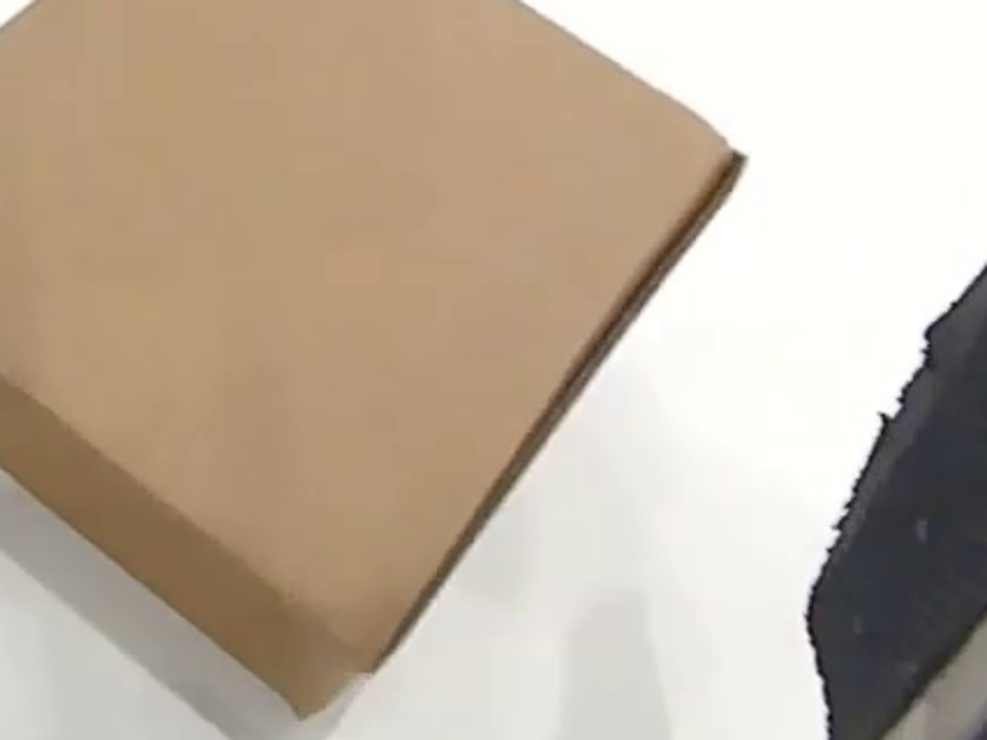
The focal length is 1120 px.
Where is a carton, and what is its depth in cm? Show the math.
Pixel: (283, 278)
Edges: (19, 14), (535, 453)
Apparent size = √((535 − 19)² + (453 − 14)²) = 677 px
Real size ≈ 8.3 cm
Depth = focal length × real size / apparent size = 1120 × 8.3 / 677 = 13.7 cm
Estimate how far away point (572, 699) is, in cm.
18.3
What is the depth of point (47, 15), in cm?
14.2
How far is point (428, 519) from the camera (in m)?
0.116
